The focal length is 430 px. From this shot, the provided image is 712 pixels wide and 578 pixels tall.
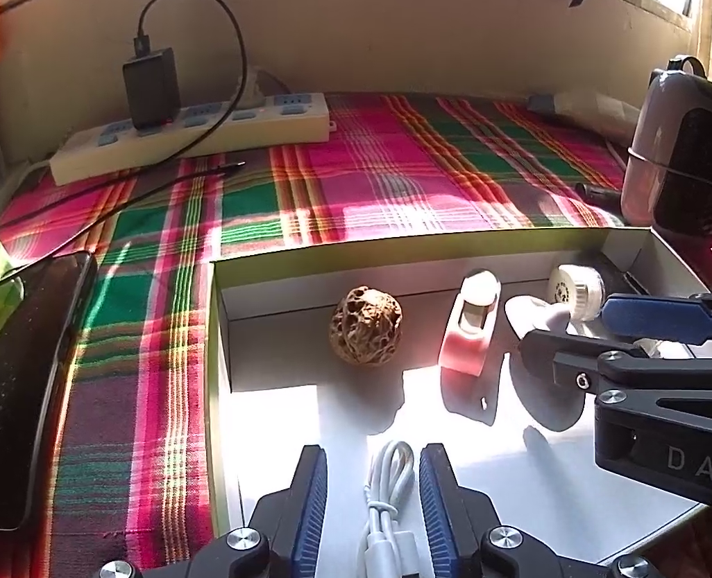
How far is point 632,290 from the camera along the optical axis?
18.7 cm

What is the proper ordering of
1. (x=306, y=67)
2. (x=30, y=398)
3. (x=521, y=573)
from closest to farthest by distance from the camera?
1. (x=521, y=573)
2. (x=30, y=398)
3. (x=306, y=67)

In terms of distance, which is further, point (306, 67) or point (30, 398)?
point (306, 67)

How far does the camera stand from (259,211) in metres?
0.26

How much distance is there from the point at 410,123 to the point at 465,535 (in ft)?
1.26

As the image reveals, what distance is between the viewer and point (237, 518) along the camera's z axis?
0.12m

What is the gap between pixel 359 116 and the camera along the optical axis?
0.40 meters

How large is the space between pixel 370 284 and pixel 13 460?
0.17 metres

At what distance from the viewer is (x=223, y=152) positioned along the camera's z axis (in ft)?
1.10

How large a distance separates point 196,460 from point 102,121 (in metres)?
0.43

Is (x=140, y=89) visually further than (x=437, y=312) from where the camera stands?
Yes

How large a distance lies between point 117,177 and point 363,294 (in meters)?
0.27

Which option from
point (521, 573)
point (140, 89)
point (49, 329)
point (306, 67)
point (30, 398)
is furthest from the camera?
point (306, 67)

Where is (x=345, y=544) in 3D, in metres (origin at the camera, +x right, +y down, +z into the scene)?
(-0.004, 0.081, 0.118)

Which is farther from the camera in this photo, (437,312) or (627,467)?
(437,312)

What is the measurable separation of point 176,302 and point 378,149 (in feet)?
0.70

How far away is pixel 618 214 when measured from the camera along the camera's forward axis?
0.945 ft

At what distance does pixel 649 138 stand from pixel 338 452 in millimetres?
280

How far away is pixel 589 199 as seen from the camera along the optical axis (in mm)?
300

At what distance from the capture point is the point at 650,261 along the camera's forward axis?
212 mm

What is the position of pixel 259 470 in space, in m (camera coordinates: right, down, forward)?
(-0.034, 0.062, 0.136)

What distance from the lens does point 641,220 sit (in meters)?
0.26

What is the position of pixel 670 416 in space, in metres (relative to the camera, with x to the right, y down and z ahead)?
(0.066, 0.025, 0.069)
